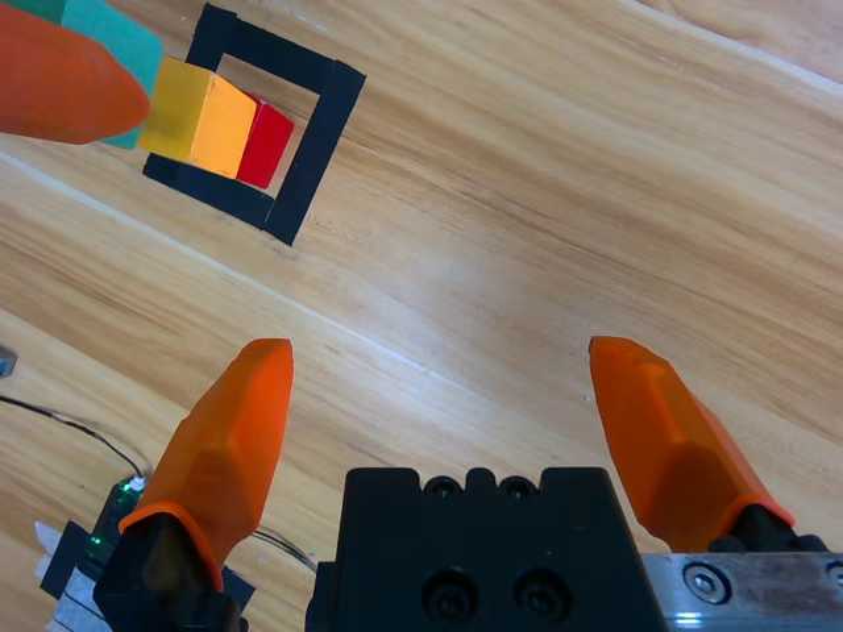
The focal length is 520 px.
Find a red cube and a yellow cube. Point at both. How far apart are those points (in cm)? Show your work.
Red cube: at (270, 132), depth: about 26.8 cm
Yellow cube: at (198, 125), depth: about 21.1 cm
Gap across the image: about 2.3 cm
Depth gap = 26.8 - 21.1 = 5.7 cm
Straight-line distance = sqrt(gap across the image^2 + depth gap^2) = sqrt(2.3^2 + 5.7^2) = 6.1 cm
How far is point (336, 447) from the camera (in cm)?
30.5
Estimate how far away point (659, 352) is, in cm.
27.4
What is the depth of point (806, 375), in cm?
26.5
